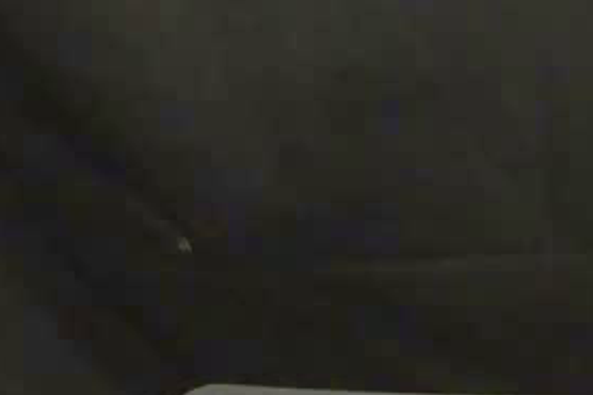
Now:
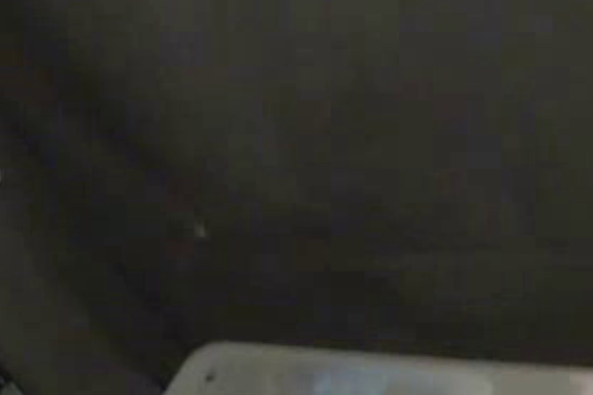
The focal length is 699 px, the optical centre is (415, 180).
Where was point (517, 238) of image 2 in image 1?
[543, 237]
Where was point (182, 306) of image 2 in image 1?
[174, 327]
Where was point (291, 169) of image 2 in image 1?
[284, 170]
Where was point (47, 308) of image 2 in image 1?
[27, 334]
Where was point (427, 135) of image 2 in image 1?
[438, 125]
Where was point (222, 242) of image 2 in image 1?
[212, 255]
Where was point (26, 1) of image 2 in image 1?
out of view
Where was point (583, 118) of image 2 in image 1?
out of view
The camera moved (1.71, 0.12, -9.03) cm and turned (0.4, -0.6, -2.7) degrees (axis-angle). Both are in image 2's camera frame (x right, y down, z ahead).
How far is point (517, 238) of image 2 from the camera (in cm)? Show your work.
In image 1: (543, 237)
Lens distortion: too large to triangulate
Depth by eye: about 76.7 cm
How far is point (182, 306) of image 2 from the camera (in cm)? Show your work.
In image 1: (174, 327)
Lens distortion: too large to triangulate
Depth by eye: about 86.8 cm
